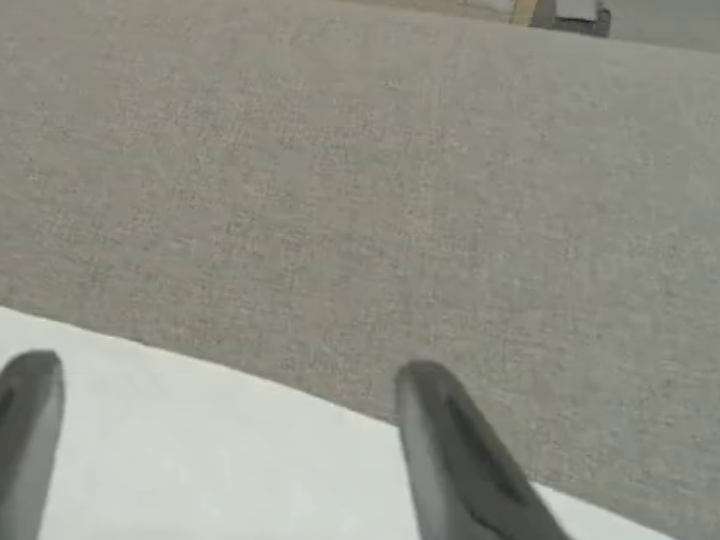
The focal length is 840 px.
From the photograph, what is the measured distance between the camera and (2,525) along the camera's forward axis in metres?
0.079

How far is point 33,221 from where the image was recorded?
0.271 m

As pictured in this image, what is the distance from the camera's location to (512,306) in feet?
0.903

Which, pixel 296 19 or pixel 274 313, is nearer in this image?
pixel 274 313

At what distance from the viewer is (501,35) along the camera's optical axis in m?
0.387

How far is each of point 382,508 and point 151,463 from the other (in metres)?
0.061

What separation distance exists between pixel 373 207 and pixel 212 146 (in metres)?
0.064

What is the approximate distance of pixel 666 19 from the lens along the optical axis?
1101mm

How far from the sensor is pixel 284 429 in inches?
8.99

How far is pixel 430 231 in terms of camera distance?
0.958ft

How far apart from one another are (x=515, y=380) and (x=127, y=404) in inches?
4.44

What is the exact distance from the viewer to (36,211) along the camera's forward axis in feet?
0.899

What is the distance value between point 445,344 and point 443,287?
22 mm

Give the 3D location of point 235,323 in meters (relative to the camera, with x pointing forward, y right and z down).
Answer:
(0.255, -0.038, 0.016)

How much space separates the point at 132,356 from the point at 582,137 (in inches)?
7.51

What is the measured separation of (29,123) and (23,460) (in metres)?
0.246

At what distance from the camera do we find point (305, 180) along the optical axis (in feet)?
0.985

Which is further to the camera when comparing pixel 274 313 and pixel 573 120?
pixel 573 120

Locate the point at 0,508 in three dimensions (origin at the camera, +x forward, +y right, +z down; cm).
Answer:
(7.8, -3.5, 2.4)

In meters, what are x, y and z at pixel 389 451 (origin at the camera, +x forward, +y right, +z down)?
(0.228, 0.007, 0.048)
